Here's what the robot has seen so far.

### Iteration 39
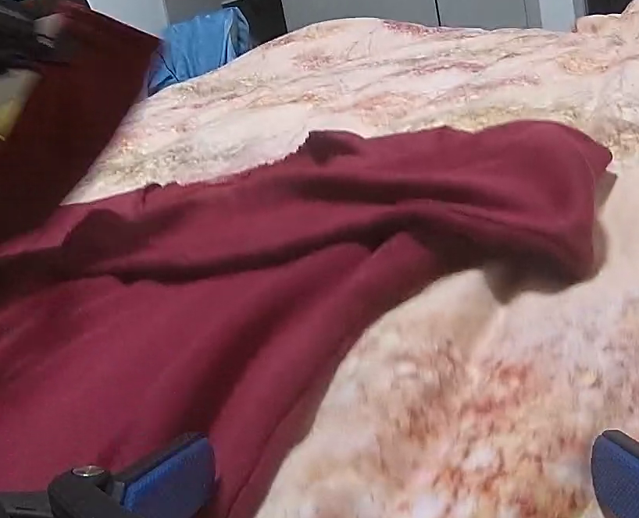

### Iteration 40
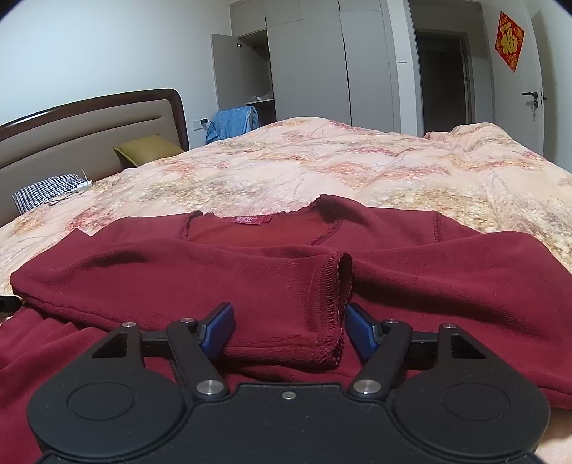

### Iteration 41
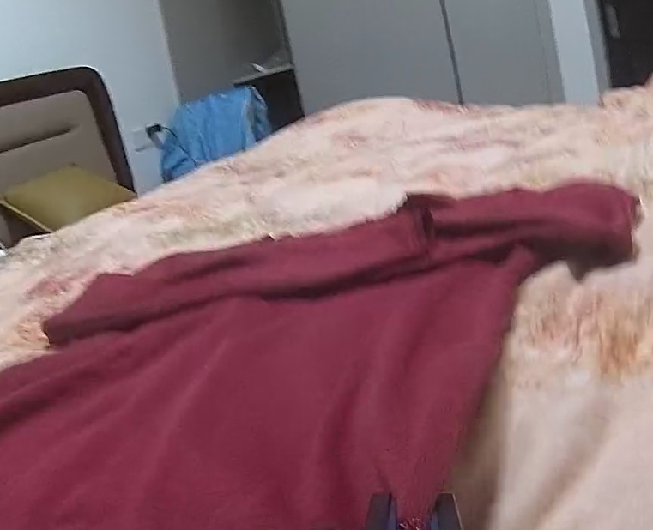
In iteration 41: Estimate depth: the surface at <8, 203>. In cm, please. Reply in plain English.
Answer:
182.6 cm or so.
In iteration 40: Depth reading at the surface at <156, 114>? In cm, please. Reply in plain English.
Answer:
Roughly 160.5 cm from the viewpoint.
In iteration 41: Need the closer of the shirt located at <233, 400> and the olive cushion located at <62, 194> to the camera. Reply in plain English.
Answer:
Going with the shirt.
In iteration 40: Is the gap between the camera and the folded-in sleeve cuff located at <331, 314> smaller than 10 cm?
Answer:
no
